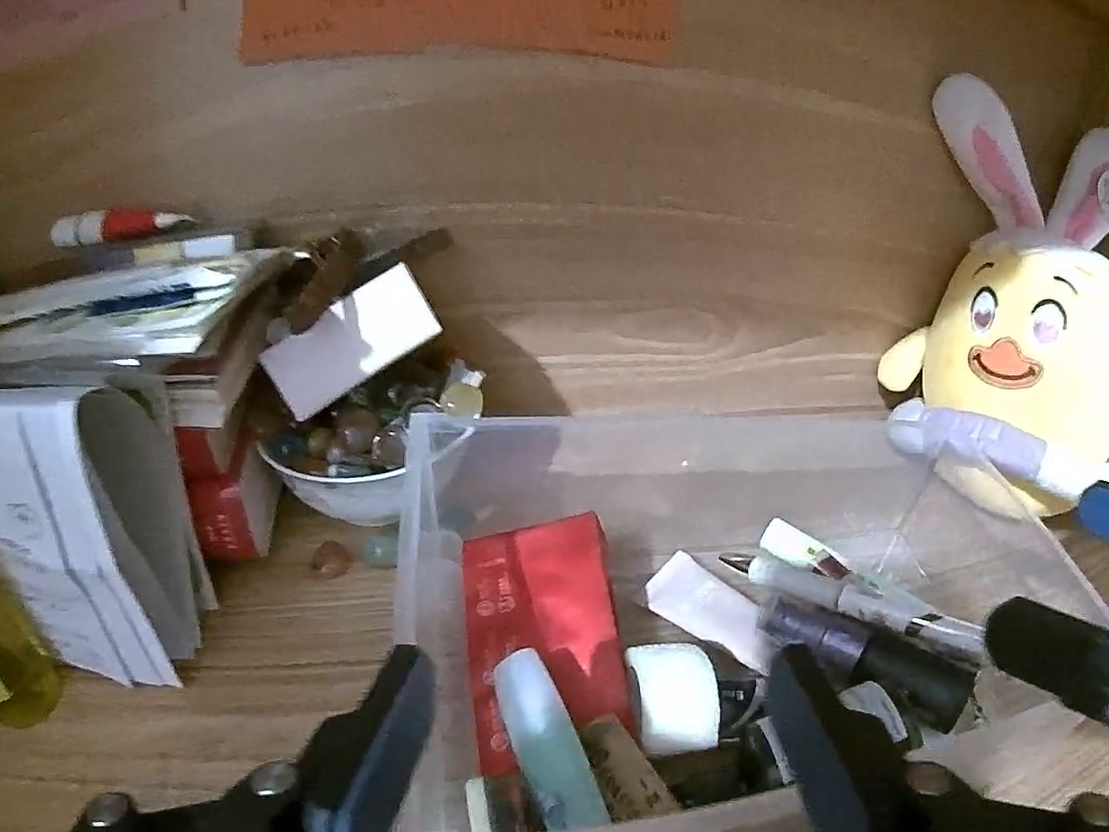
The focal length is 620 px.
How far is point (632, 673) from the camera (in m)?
0.195
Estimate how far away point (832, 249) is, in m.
0.341
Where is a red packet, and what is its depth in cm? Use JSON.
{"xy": [532, 585], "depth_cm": 22.7}
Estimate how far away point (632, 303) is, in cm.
33.4
